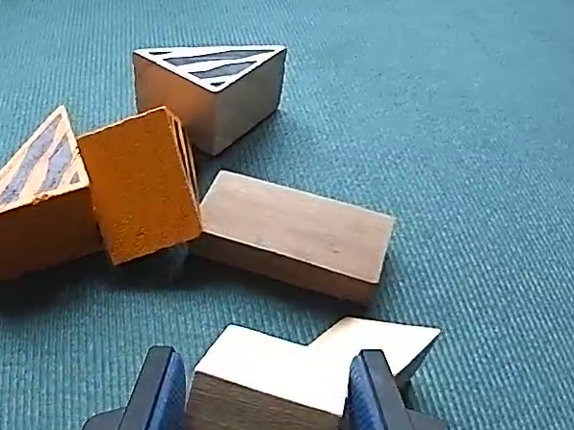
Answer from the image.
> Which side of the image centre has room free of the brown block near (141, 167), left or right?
Right
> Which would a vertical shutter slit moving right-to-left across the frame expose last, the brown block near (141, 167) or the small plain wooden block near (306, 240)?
The brown block
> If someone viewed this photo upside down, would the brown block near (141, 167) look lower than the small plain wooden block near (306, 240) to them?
Yes
